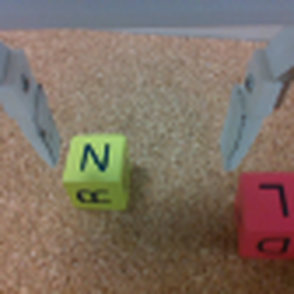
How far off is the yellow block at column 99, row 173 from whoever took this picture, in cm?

21.7 cm

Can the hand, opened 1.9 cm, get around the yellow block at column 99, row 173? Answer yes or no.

No

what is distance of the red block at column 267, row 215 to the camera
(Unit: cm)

19.5 cm

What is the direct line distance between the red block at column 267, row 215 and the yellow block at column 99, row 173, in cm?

9.6 cm

